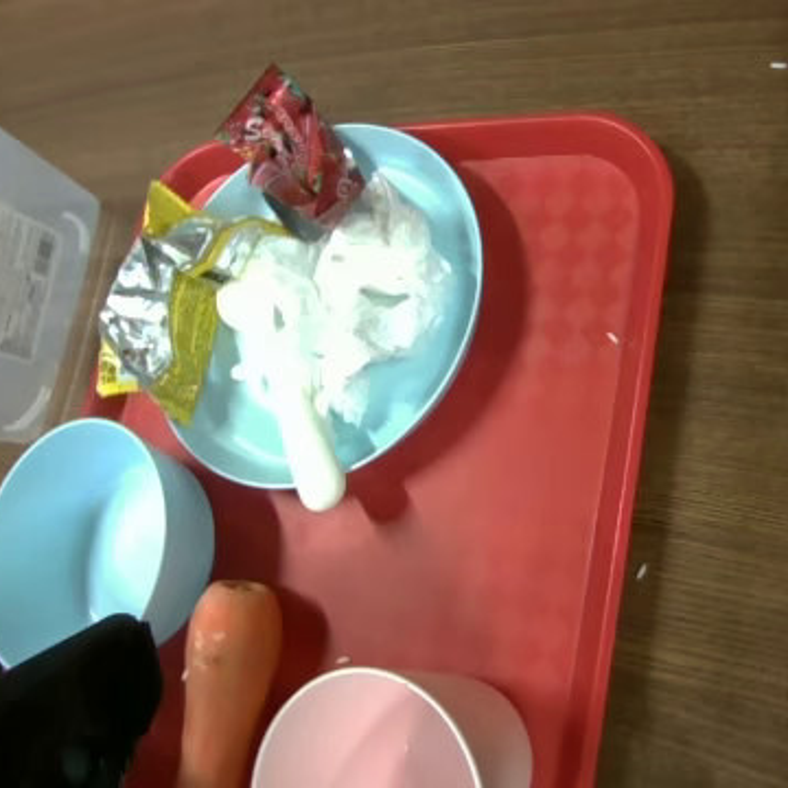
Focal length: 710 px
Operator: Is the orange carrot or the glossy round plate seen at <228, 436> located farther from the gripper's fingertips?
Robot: the glossy round plate
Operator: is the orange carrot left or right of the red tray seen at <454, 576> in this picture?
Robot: left
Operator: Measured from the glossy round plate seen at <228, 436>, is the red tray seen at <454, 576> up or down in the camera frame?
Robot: down
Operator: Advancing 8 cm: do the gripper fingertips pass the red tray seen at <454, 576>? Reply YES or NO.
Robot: NO
